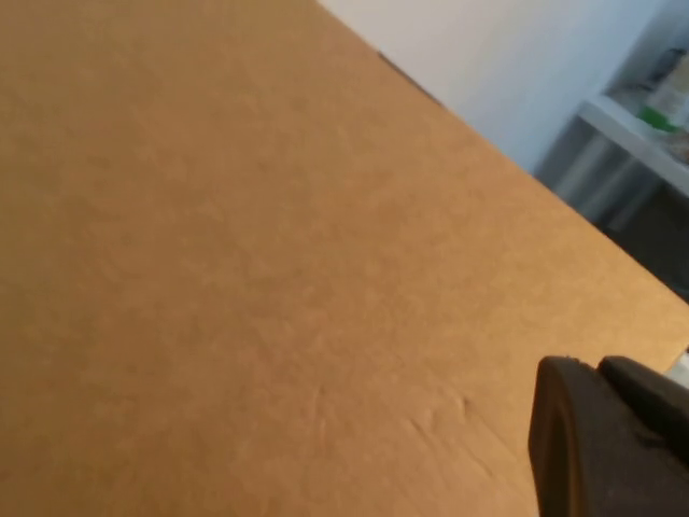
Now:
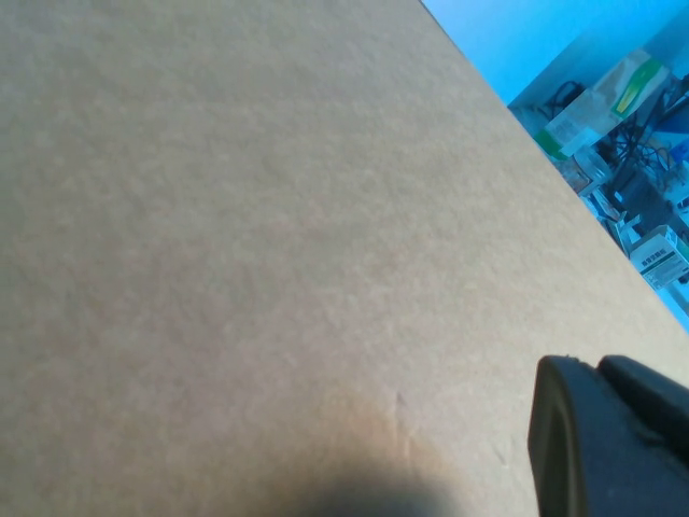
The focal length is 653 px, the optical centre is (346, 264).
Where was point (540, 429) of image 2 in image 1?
on the gripper
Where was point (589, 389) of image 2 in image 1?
on the gripper
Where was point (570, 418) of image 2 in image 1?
on the gripper
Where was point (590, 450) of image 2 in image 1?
on the gripper
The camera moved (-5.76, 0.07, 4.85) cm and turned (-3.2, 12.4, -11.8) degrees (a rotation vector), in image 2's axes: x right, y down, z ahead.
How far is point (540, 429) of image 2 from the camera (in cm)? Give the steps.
Match in image 1: it moves with the camera, so can't triangulate
Depth by eye ≈ 11.2 cm
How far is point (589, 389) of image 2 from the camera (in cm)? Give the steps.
Match in image 1: it moves with the camera, so can't triangulate
Depth by eye ≈ 10.2 cm
